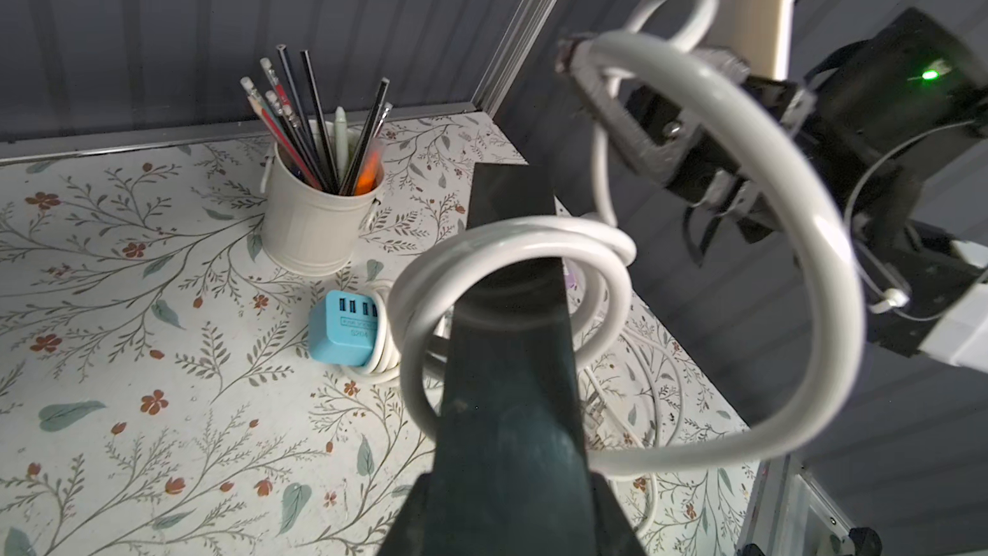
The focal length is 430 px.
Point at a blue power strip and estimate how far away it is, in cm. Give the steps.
Position in the image: (343, 318)
Edges: (309, 323), (376, 332)
Size in pixels = √((376 - 309)² + (332 - 323)²) = 68 px
True size ≈ 5.4 cm
Depth = focal length × true size / size in pixels = 430 × 5.4 / 68 = 34.1 cm
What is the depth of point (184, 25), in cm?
41.1
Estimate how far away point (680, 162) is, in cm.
21.6
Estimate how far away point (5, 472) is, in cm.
26.3
